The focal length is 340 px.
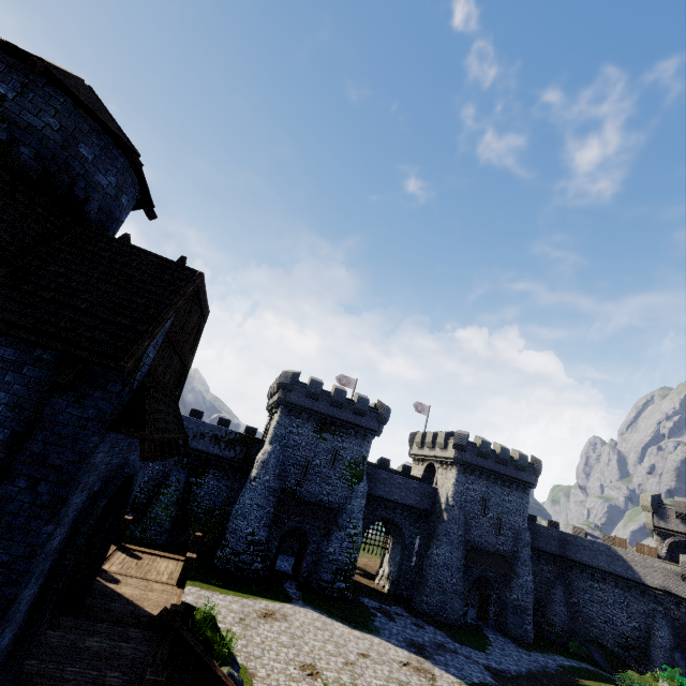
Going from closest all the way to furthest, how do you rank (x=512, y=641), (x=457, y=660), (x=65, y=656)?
(x=65, y=656) < (x=457, y=660) < (x=512, y=641)

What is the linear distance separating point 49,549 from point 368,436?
30.1 metres

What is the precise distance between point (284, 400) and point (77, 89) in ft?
86.1

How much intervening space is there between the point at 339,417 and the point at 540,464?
957 inches

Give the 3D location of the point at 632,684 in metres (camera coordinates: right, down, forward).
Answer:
(18.09, 21.31, 21.41)

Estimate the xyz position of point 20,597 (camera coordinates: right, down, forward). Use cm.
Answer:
(-525, 415, 559)

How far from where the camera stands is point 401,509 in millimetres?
36969

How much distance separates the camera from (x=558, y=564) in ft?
127

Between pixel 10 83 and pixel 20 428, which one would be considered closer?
pixel 20 428

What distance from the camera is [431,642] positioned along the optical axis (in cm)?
2556

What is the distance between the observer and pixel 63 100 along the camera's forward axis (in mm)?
8406

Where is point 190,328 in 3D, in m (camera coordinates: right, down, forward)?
(-4.72, -0.45, 10.59)

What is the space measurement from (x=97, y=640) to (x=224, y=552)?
22.3 m

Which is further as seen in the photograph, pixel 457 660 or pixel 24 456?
pixel 457 660

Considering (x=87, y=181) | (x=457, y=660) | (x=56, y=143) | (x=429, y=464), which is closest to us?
(x=56, y=143)

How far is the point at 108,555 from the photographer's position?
13039mm

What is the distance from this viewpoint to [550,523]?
4375cm

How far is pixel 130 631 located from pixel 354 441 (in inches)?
1025

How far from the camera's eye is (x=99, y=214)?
963 cm

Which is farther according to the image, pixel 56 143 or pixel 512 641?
pixel 512 641

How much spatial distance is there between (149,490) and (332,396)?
18.2m

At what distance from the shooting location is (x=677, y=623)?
104 feet

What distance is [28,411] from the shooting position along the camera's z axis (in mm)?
6156
